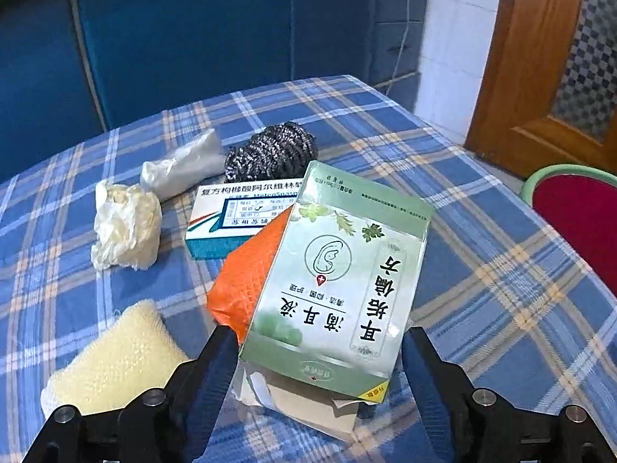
From the camera's view, does putting your hand on the right side of the crumpled tissue and pushing move the crumpled tissue toward the steel scourer? no
Assuming the yellow sponge and the steel scourer were identical in real size, which would cover fewer pixels, the yellow sponge or the steel scourer? the steel scourer
Would the plastic wad take up more of the picture if it were relocated to the yellow sponge's position? yes
With x increasing rightward, is the step dx from the image centre to the crumpled tissue positive? no
If you ran np.flipud on the photo, which side would the plastic wad appear on, right or left? left
If the arm swaps the places of the yellow sponge and the steel scourer, which way does the yellow sponge travel in the image, right or left? right
